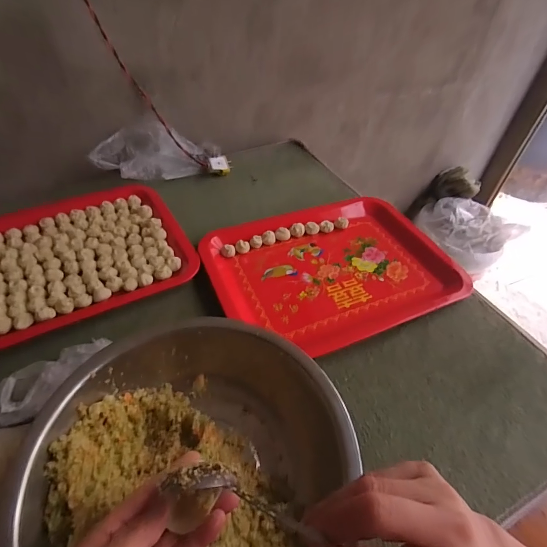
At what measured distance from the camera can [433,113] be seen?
40.80 inches

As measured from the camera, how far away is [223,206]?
650 mm

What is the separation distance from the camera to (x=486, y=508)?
1.122 ft

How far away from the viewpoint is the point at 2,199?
24.44 inches

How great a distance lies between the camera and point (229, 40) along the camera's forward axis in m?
0.674

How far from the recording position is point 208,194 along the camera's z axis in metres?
0.672

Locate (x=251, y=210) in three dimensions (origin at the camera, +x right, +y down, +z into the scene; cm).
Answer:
(-4.1, -11.7, 65.2)

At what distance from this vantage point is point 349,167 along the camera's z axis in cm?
104.9

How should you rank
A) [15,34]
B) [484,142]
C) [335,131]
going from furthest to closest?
[484,142] > [335,131] > [15,34]

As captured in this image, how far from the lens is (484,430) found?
1.321 feet

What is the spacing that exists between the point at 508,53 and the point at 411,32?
0.455m

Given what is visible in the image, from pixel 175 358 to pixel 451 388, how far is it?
339 millimetres

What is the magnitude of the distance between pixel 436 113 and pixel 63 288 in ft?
3.563

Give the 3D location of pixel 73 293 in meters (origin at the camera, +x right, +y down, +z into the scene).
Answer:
(-0.273, 0.027, 0.475)

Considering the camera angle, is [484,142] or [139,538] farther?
[484,142]

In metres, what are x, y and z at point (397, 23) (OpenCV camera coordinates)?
(0.286, -0.578, 0.804)

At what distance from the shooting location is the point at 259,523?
306 mm

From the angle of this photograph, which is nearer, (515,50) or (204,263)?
(204,263)

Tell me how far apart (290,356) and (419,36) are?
898 mm

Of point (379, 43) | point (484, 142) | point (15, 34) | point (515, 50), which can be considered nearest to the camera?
point (15, 34)

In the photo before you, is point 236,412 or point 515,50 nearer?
point 236,412

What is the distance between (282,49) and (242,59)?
8.7 cm

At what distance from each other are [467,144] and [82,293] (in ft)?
4.231
